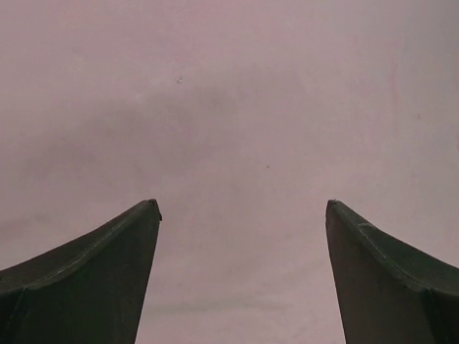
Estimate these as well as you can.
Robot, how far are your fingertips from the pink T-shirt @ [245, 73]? The pink T-shirt @ [245, 73] is 14.8 centimetres away.
